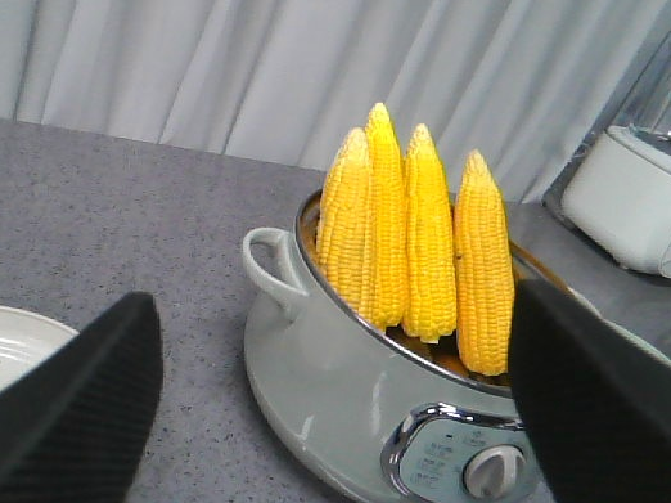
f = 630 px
<question>Suppose the right side of the image were blacked out. Would the corn be hidden?
Options: yes | no</question>
<answer>yes</answer>
<question>If someone blew on the corn from the side facing the middle of the photo, which way would it drift in the image, left or right?
Options: left | right</question>
<answer>right</answer>
